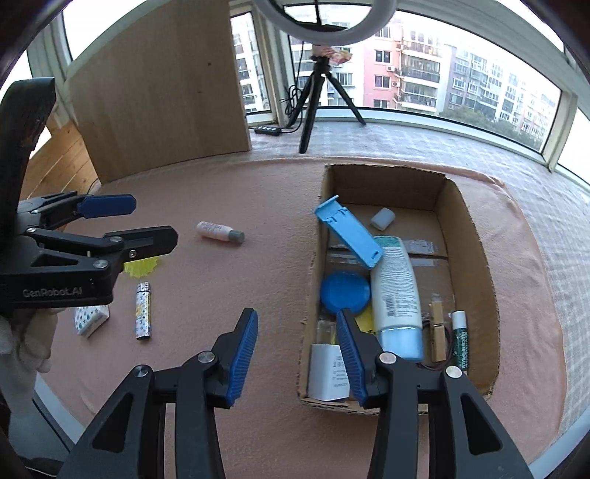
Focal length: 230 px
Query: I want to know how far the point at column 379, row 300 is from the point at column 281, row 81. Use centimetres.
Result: 46.8 centimetres
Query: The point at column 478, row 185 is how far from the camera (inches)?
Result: 12.1 inches
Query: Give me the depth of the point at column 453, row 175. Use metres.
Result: 0.325 metres
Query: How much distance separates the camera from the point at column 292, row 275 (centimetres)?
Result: 25.7 centimetres
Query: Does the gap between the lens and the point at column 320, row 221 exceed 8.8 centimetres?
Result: yep
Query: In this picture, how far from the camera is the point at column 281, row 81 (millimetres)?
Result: 382 millimetres
